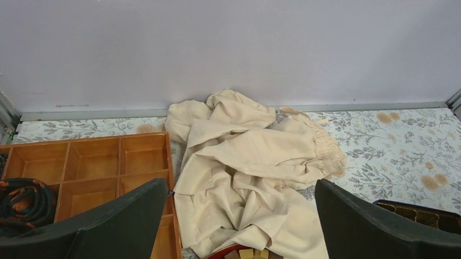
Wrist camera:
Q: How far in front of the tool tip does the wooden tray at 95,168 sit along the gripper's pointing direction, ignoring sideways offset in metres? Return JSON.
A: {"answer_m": 0.203}
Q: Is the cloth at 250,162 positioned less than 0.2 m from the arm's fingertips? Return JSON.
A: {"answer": false}
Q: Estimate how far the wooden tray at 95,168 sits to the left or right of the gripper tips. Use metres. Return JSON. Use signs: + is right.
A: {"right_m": -0.276}
